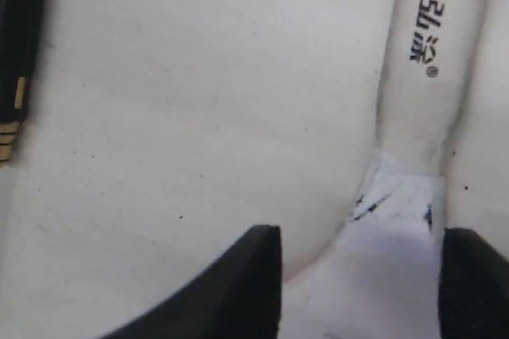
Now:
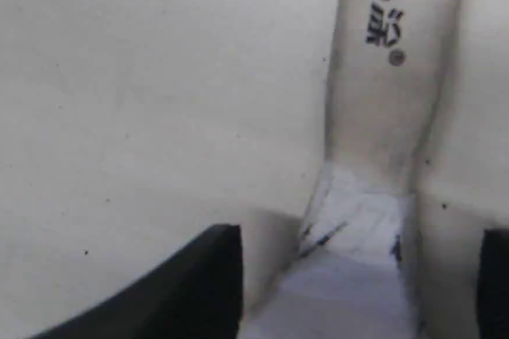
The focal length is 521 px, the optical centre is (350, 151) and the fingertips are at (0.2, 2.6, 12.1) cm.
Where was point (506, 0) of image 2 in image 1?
out of view
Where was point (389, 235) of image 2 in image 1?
[423, 205]
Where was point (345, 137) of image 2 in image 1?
[391, 129]
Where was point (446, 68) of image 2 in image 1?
[469, 81]
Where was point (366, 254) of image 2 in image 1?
[405, 218]
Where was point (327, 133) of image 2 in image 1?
[377, 126]
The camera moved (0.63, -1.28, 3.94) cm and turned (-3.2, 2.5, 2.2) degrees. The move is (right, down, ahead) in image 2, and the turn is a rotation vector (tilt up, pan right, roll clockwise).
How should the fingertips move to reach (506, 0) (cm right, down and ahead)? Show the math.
In image 1: out of view, so can't triangulate
Depth by eye: about 11.5 cm
Right of the camera = (x - centre x) * depth / focal length = (506 - 350) * 11.5 / 521 = 3.4 cm
Down from the camera = (y - centre y) * depth / focal length = (0 - 151) * 11.5 / 521 = -3.3 cm
From the fingertips = (right, down, depth) - fingertips = (3.4, -3.3, 11.5) - (0.2, 2.6, 12.1) = (3.2, -5.9, -0.6) cm
Would the fingertips close on that exact spot? no
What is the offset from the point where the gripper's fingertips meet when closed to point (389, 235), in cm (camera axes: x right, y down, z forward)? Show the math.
In image 1: (423, 205)
Lens distortion: small
Corrected for the turn = (423, 205) rotated by (3.2, -2.5, -2.2) degrees = (401, 173)
Disparity in y = 173 - 235 = -62 px
Pixels from centre = 173 - 151 = 22 px
Depth = (focal length * move down - pixels from centre * move ahead) / disparity = (521 * (-1.28) - 22 * 3.94) / (-62) = (-666.88 - 86.68) / (-62) = -753.56 / (-62) = 12.2 cm
Right of the camera = (x - centre x) * depth / focal length = (389 - 350) * 12.2 / 521 = 0.9 cm
Down from the camera = (y - centre y) * depth / focal length = (235 - 151) * 12.2 / 521 = 2.0 cm
From the fingertips = (right, down, depth) - fingertips = (0.9, 2.0, 12.2) - (0.2, 2.6, 12.1) = (0.7, -0.6, 0.1) cm
Would the fingertips close on that exact spot? yes
